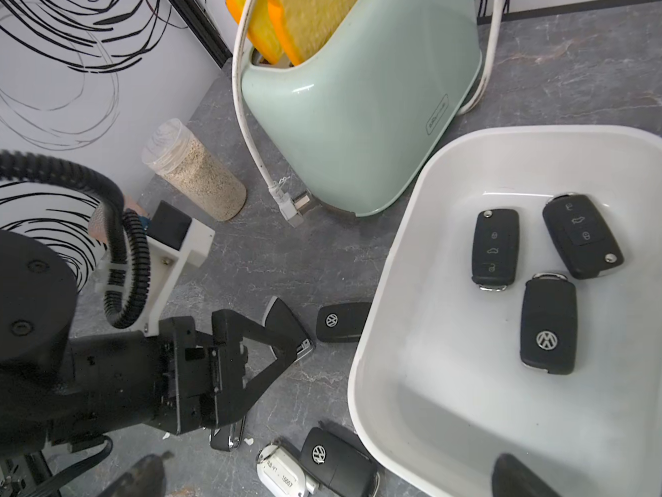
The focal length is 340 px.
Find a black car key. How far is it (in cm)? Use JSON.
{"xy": [583, 240], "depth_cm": 24.6}
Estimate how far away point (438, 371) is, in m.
0.27
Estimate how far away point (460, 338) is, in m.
0.27
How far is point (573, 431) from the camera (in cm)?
22.0
